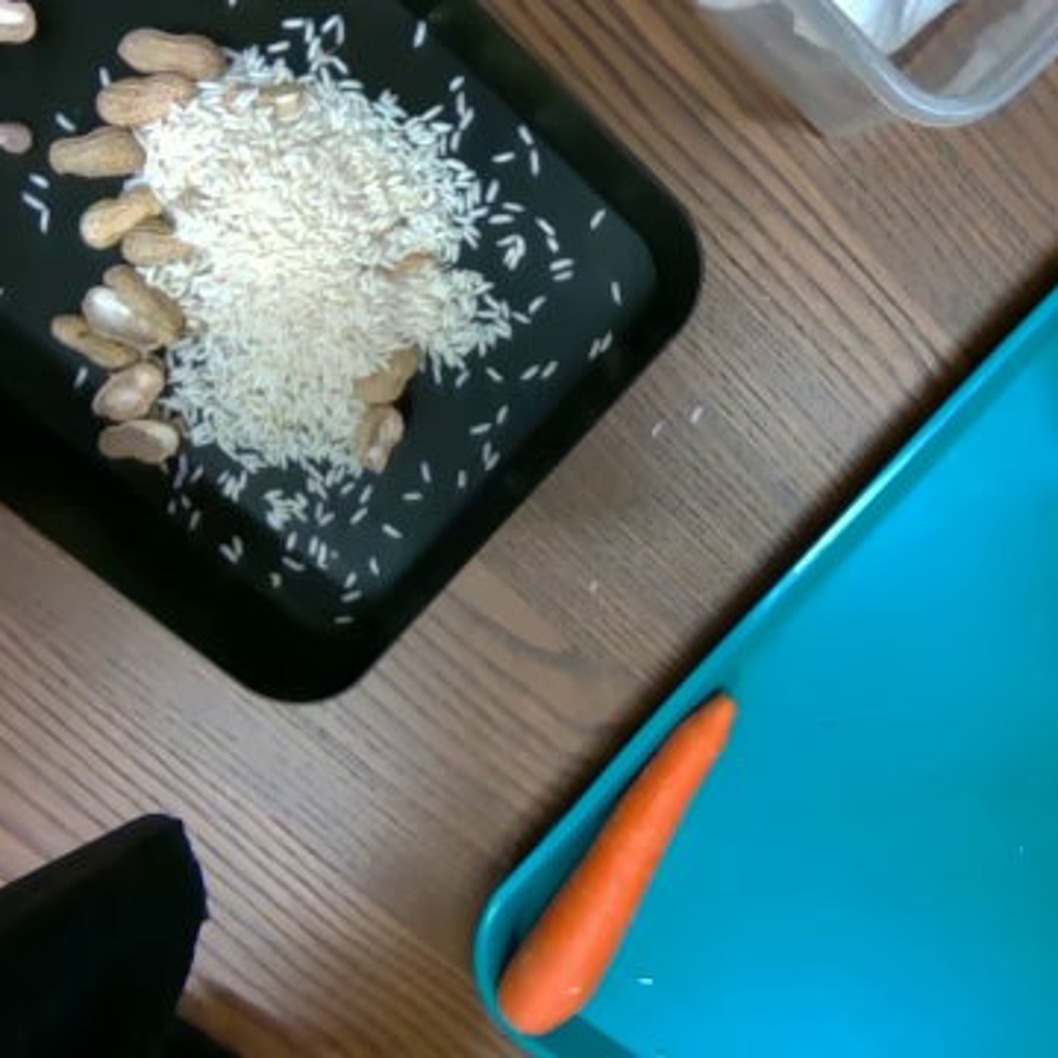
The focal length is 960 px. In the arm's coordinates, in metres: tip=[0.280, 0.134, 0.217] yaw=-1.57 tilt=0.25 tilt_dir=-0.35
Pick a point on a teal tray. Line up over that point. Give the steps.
Teal tray: at (1035, 671)
Where the gripper would land: (590, 485)
Error right in the picture ≈ 0.159 m
Error up in the picture ≈ -0.067 m
Picture right, in the arm's axes = (cos(yaw), sin(yaw)) = (cos(-1.57), sin(-1.57)) = (0.001, -1.000)
Picture up, in the arm's axes = (-sin(yaw), cos(yaw)) = (1.000, 0.001)
Move = error right · picture right + error up · picture up = 0.159 · (0.001, -1.000) + (-0.067) · (1.000, 0.001) = (-0.067, -0.159) m
Goal = tip + move = (0.280, 0.134) + (-0.067, -0.159) = (0.213, -0.025) m
Distance to move = √((-0.067)² + (-0.159)²) = 0.173 m
Lined up to begin with (within 0.02 m)? 0.173 ≥ 0.02, so no
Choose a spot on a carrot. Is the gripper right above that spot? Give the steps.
Carrot: at (556, 968)
Where the gripper would land: (590, 485)
Error right in the picture ≈ -0.012 m
Error up in the picture ≈ -0.161 m
Picture right, in the arm's axes = (cos(yaw), sin(yaw)) = (cos(-1.57), sin(-1.57)) = (0.001, -1.000)
Picture up, in the arm's axes = (-sin(yaw), cos(yaw)) = (1.000, 0.001)
Move = error right · picture right + error up · picture up = -0.012 · (0.001, -1.000) + (-0.161) · (1.000, 0.001) = (-0.161, 0.012) m
Goal = tip + move = (0.280, 0.134) + (-0.161, 0.012) = (0.119, 0.146) m
Distance to move = √((-0.161)² + 0.012²) = 0.161 m
Lined up (within 0.02 m)? 0.161 ≥ 0.02, so no
